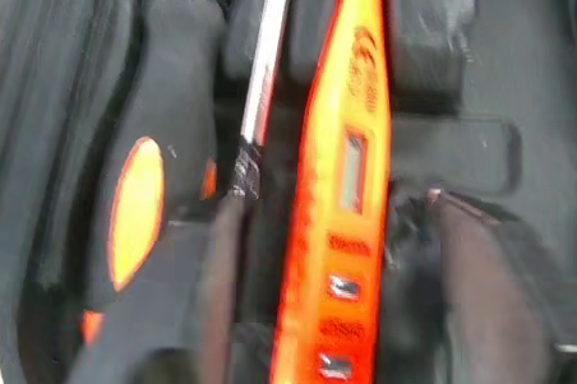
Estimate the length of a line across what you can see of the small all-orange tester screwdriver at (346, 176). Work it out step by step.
Physical size ≈ 2.0 cm
Edge pixels: (297, 172), (388, 180)
Apparent size = √((388 - 297)² + (180 - 172)²) = 91 px
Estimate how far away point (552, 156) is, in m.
0.123
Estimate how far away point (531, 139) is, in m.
0.125
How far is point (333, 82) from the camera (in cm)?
10.8
